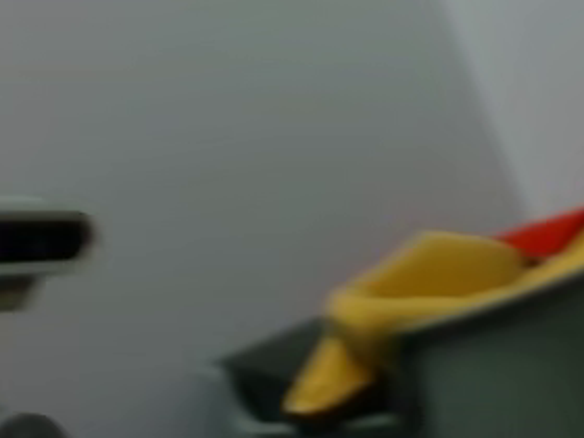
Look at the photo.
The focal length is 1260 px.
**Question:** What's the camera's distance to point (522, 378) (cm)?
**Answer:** approximately 46.4 cm

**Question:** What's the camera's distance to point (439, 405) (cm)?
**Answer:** approximately 50.1 cm

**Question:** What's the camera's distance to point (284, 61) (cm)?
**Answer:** approximately 83.0 cm

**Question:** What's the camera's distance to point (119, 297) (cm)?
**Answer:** approximately 76.5 cm

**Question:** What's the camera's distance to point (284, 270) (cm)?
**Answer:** approximately 80.4 cm

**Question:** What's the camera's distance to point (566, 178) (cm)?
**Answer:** approximately 82.5 cm

